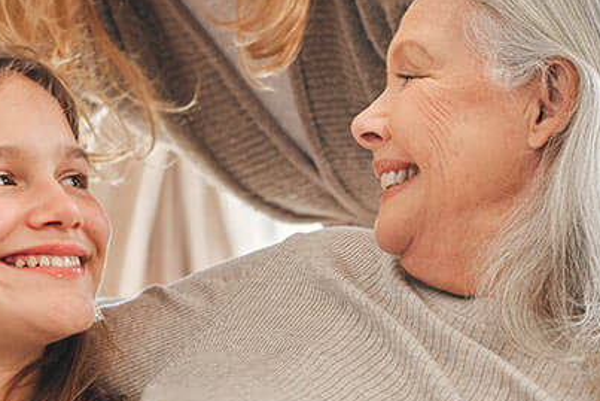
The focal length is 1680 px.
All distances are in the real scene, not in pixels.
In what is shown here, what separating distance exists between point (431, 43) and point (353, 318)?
258 mm

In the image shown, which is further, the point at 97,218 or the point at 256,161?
the point at 256,161

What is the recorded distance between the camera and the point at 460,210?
1487 mm

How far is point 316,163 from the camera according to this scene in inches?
82.1

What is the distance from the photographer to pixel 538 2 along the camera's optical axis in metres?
1.49

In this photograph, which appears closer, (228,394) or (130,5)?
(228,394)

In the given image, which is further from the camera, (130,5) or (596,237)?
(130,5)

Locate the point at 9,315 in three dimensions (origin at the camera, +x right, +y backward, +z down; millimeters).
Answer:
(-268, -1548, 106)

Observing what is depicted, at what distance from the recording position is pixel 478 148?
1.47 meters

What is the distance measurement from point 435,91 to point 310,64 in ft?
1.60

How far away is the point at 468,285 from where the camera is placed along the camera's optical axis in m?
1.51

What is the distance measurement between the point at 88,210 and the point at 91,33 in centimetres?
50

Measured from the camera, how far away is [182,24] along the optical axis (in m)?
2.06

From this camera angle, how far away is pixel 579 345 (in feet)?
4.65

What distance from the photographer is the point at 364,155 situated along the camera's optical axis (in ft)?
6.53

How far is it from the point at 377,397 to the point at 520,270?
16cm

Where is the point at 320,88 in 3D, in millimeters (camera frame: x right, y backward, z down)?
(25, -1977, -132)

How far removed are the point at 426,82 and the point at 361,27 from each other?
411mm

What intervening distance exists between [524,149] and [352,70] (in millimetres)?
492

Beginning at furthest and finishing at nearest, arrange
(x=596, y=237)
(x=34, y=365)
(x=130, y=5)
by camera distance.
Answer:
(x=130, y=5) → (x=34, y=365) → (x=596, y=237)

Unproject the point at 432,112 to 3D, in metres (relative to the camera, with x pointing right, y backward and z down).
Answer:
(0.12, -1.48, -0.08)

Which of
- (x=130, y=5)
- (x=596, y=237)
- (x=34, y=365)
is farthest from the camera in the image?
(x=130, y=5)

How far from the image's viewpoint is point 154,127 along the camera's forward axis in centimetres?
210
